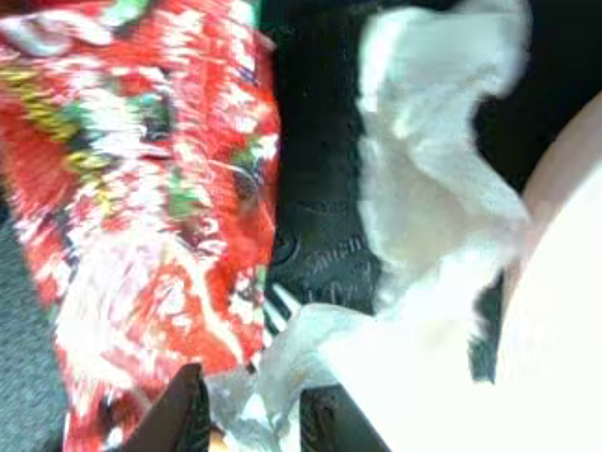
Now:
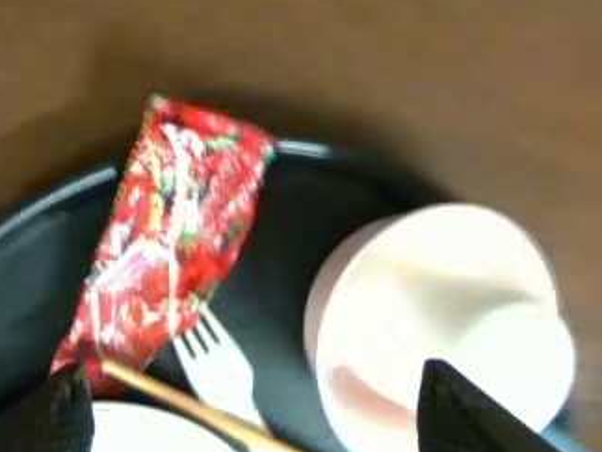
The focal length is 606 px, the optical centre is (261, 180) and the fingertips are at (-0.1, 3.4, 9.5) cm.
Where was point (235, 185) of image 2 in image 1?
[213, 72]
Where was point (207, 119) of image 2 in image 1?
out of view
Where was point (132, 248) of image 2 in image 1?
[92, 255]
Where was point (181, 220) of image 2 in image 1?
[151, 178]
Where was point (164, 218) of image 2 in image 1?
[119, 186]
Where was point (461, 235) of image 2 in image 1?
out of view
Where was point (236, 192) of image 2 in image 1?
[224, 84]
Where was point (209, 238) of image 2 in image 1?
[218, 186]
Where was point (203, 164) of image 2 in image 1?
[127, 61]
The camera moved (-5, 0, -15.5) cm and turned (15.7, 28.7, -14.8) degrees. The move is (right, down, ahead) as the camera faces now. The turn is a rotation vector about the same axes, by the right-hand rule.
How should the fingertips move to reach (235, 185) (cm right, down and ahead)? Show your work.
Same point in image 1: (213, 72)
Lens distortion: small
Without the rotation = (213, 72) rotated by (-15.7, -28.7, 14.8) degrees = (-117, 182)
Disparity in x = -117 - 235 = -352 px
Pixels from centre = -117 - 261 = -378 px
Depth = (focal length * move right - pixels from centre * move ahead) / disparity = (606 * (-5) - (-378) * (-15.5)) / (-352) = (-3030 - 5859) / (-352) = -8889 / (-352) = 25.3 cm
Right of the camera = (x - centre x) * depth / focal length = (235 - 261) * 25.3 / 606 = -1.1 cm
Down from the camera = (y - centre y) * depth / focal length = (185 - 180) * 25.3 / 606 = 0.2 cm
Offset = (right, down, depth) - fingertips = (-1.1, 0.2, 25.3) - (-0.1, 3.4, 9.5) = (-1.0, -3.2, 15.8) cm
Between the fingers? no
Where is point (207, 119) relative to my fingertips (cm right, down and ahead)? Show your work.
Same point in image 1: out of view, so can't triangulate
Estimated depth ≈ 24.9 cm
Right of the camera = (x - centre x) * depth / focal length = (207 - 261) * 24.9 / 606 = -2.2 cm
Down from the camera = (y - centre y) * depth / focal length = (119 - 180) * 24.9 / 606 = -2.5 cm
Offset = (right, down, depth) - fingertips = (-2.2, -2.5, 24.9) - (-0.1, 3.4, 9.5) = (-2.1, -5.9, 15.4) cm
Between the fingers? no
